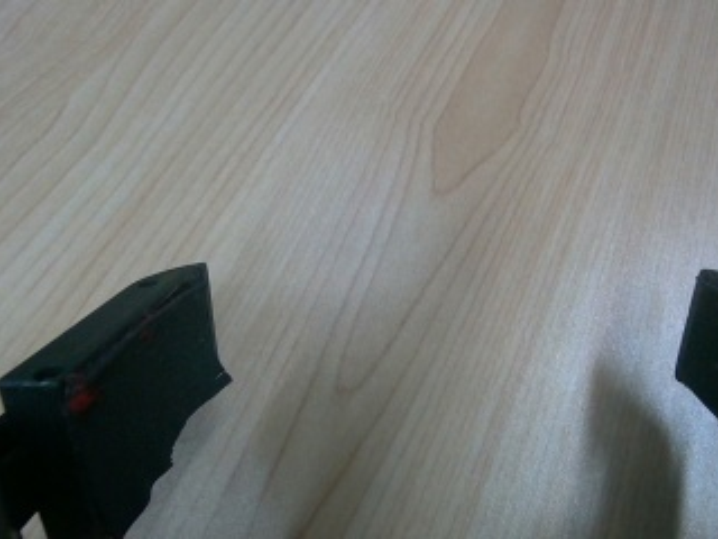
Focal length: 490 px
Would you say the spot at (x=694, y=398) lies more than 21 cm from where the camera is? Answer: nope
Could you tell me how far apart the spot at (x=588, y=126) and the spot at (x=548, y=277) really are (cm)? Answer: 5.2
Is the spot at (x=588, y=126) further away from the camera than the spot at (x=597, y=441)? Answer: yep
Need depth of the spot at (x=548, y=277) from the camera. (Unit: cm) Answer: 11.6
What's the depth of the spot at (x=416, y=490) in this frame (cm)? Answer: 9.9
